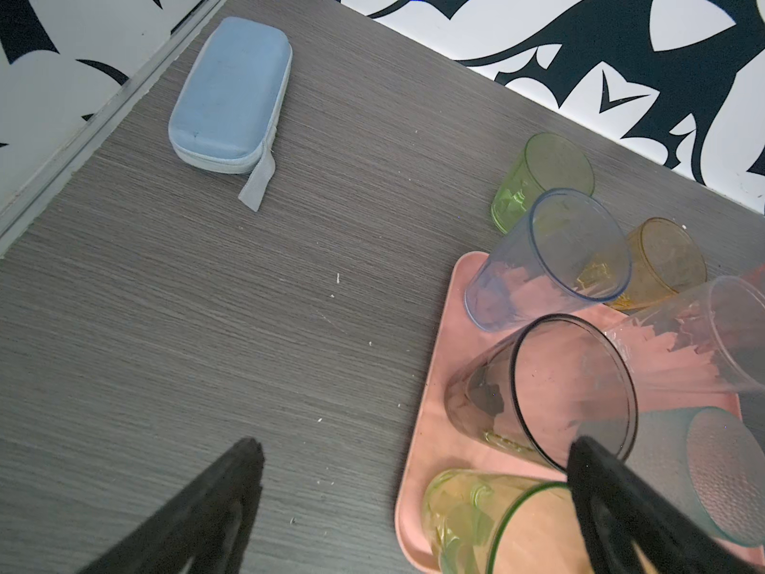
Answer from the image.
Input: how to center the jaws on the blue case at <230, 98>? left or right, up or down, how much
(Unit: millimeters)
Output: left: 171 and up: 91
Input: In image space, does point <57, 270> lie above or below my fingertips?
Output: above
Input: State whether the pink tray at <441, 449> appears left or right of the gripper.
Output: right
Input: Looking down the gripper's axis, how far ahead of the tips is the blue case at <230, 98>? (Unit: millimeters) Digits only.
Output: 286
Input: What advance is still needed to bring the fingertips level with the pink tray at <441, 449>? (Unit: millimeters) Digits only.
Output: 128
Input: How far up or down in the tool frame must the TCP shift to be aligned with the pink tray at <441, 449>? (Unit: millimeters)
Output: down: 170
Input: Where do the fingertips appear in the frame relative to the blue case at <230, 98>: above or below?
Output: below
